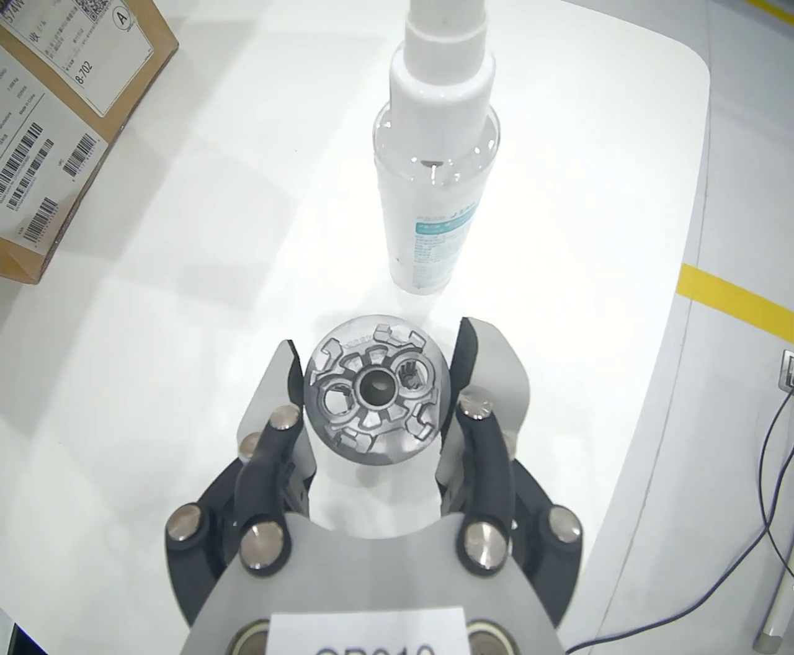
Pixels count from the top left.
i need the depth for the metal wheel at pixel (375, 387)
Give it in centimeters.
It's roughly 10.6cm from the lens.
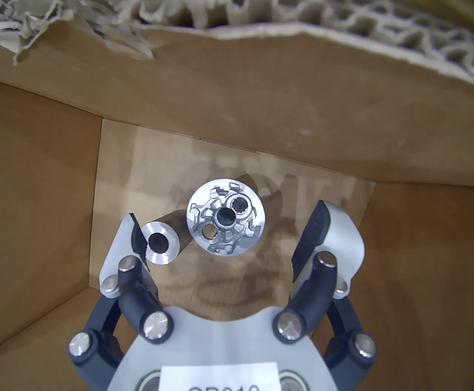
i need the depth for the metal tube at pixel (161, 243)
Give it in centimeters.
It's roughly 14.9cm from the lens.
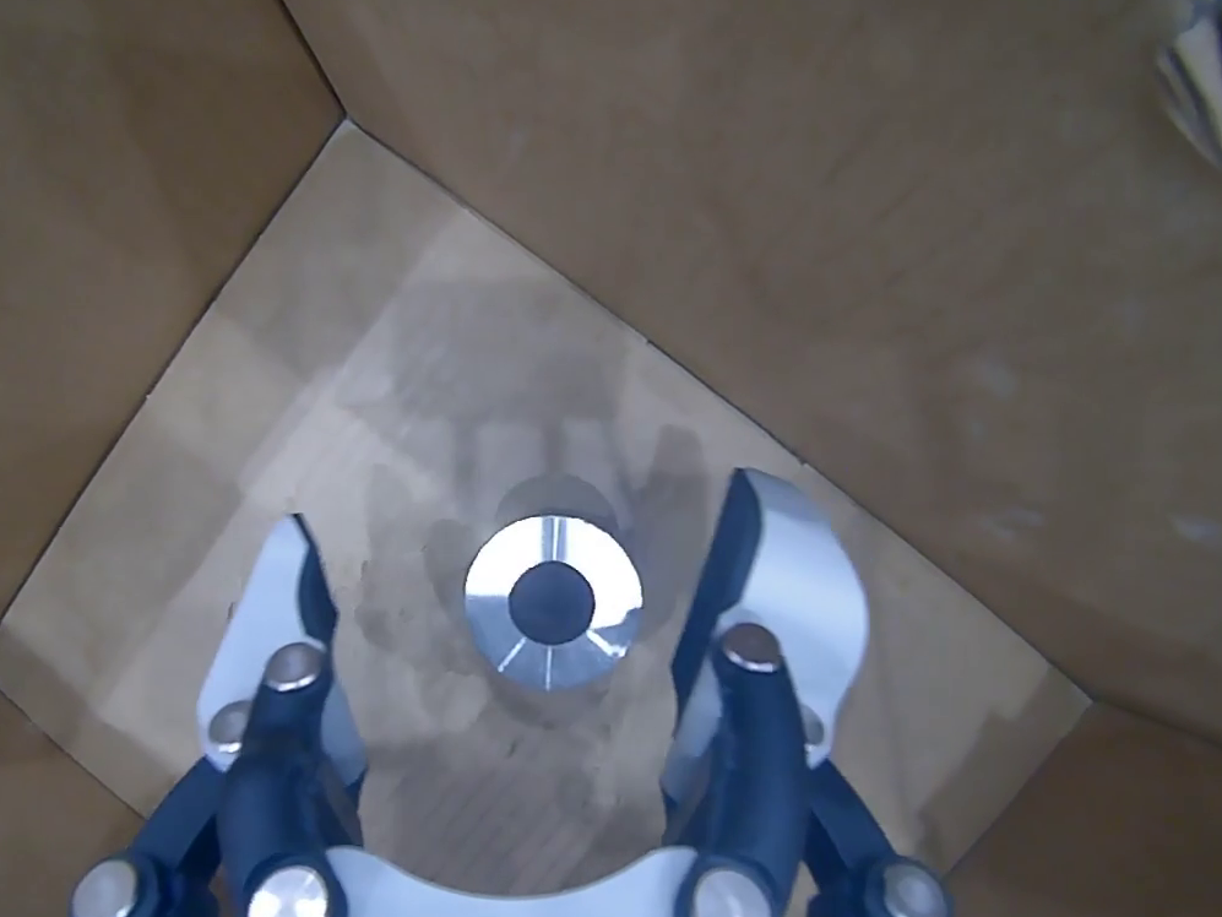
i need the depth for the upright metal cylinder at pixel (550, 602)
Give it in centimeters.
It's roughly 12.4cm from the lens.
